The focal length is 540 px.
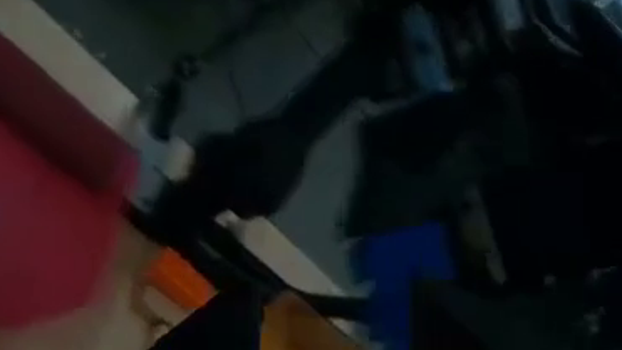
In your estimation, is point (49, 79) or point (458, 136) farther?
point (49, 79)

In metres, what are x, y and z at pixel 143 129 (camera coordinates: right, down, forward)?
(-0.187, -0.050, 0.602)

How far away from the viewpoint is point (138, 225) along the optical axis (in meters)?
0.54

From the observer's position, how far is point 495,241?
19.3cm

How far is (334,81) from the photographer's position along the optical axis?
52.3cm

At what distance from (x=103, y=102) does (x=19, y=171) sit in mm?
164

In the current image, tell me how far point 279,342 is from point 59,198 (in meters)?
0.29

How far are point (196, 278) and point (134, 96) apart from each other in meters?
0.26

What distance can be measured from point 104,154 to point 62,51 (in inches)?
6.79

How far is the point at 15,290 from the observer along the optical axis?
1.273ft

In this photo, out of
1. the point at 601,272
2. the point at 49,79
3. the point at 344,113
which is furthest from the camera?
the point at 344,113

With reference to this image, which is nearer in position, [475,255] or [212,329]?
[212,329]

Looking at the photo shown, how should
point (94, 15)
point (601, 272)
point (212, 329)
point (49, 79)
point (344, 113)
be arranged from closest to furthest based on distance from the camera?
1. point (212, 329)
2. point (601, 272)
3. point (49, 79)
4. point (344, 113)
5. point (94, 15)

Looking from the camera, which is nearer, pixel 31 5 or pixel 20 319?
pixel 20 319

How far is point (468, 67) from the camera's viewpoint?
203mm

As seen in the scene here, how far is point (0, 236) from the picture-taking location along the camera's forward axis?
401 millimetres

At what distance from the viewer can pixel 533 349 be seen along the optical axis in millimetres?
73

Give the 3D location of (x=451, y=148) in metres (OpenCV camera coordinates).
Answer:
(0.049, -0.009, 0.194)

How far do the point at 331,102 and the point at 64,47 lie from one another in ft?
0.99

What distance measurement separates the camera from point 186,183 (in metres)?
0.55

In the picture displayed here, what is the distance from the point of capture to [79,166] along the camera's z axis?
19.12 inches

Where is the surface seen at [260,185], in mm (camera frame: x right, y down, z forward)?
(-47, 10, 505)

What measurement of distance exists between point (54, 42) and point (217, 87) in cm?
201.8
